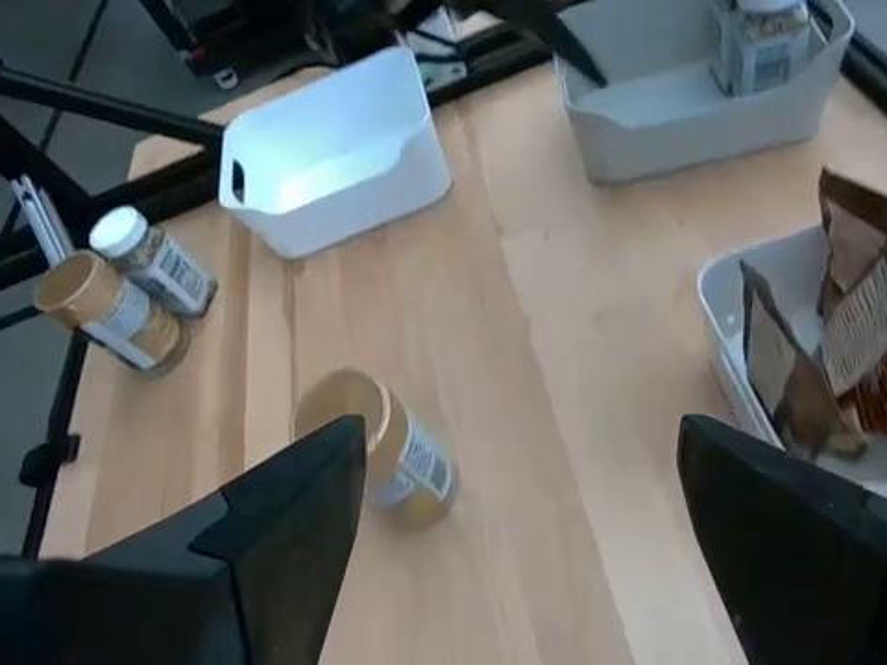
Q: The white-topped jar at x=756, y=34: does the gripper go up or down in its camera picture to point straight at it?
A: Up.
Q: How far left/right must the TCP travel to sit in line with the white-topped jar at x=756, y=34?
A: 188 millimetres right.
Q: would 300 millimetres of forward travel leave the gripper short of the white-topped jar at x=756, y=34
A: Yes.
